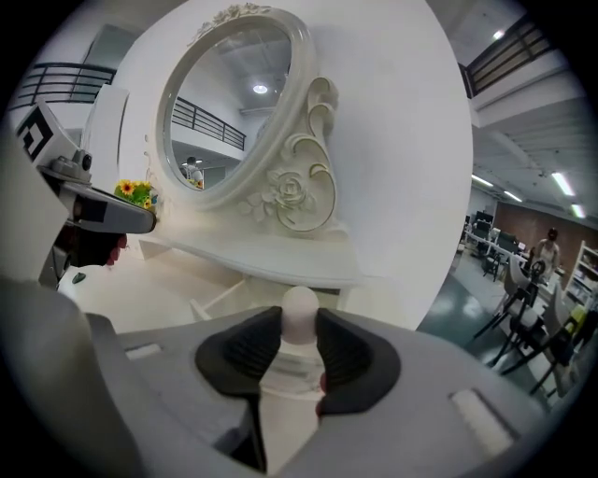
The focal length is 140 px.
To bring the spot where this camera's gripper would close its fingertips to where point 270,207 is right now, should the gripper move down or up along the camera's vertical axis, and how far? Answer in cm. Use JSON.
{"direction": "up", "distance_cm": 11.2}

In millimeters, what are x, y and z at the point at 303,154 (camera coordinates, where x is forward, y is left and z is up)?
(230, -6, 147)

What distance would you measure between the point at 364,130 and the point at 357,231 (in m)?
0.189

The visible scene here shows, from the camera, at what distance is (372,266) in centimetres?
26.7

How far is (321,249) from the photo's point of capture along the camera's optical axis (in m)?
0.253

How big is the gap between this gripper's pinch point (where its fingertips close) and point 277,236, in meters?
0.190

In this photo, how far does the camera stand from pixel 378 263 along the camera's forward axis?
263mm

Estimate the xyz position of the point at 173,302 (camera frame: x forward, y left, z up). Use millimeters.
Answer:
(200, 239, -123)

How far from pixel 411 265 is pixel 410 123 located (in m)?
0.287

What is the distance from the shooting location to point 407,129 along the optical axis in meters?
0.189

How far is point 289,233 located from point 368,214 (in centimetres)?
15.5

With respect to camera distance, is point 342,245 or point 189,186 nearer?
point 342,245

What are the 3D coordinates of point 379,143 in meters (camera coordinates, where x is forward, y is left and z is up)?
(0.208, -0.144, 0.170)

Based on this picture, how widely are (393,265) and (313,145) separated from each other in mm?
279

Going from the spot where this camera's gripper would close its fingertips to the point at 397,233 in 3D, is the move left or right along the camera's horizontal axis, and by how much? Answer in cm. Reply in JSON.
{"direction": "right", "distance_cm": 19.6}

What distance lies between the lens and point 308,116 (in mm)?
205

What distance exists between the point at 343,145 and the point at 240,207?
237mm

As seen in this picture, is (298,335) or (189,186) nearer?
(298,335)

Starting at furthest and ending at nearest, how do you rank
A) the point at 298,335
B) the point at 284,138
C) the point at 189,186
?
the point at 189,186 → the point at 284,138 → the point at 298,335

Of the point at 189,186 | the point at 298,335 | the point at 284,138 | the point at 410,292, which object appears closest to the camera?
the point at 298,335

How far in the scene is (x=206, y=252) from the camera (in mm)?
212

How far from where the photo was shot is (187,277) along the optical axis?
0.270 meters

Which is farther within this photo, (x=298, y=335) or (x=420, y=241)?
(x=420, y=241)

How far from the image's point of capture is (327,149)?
0.224m

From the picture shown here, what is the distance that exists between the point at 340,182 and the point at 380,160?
3.40 inches

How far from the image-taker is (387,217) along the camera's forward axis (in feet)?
0.785

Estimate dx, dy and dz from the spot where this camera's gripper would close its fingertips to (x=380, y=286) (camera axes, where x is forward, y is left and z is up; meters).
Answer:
(0.161, -0.177, -0.050)
